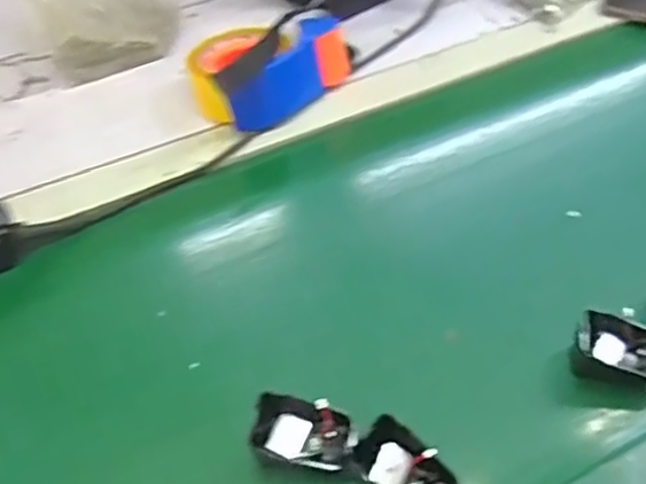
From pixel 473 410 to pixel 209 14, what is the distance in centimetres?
61.4

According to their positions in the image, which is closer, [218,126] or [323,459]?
[323,459]

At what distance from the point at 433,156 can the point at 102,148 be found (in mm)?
324

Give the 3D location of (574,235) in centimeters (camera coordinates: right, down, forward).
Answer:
(32.1, -0.8, 90.1)

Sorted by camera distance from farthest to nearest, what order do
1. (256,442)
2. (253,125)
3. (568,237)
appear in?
1. (568,237)
2. (253,125)
3. (256,442)

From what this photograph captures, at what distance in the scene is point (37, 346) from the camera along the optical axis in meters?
0.684

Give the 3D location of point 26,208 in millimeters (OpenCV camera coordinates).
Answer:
(-247, -28, 612)

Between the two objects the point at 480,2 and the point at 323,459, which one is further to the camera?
the point at 480,2

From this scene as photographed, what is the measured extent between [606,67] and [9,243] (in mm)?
692

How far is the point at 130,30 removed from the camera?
0.785 m

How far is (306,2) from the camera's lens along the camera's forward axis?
0.859 meters

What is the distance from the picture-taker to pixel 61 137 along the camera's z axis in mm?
724

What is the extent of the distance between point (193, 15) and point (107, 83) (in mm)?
163

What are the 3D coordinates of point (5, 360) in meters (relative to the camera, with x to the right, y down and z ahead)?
(-0.289, 0.109, 0.666)

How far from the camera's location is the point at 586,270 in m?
0.902

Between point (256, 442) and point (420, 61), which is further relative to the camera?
point (420, 61)

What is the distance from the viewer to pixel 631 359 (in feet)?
1.670

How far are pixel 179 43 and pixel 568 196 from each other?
511 millimetres

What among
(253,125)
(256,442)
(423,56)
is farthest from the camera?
(423,56)

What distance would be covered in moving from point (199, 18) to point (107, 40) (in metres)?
0.130

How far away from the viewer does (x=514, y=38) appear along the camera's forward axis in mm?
832

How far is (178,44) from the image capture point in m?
0.838

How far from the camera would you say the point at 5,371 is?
664mm
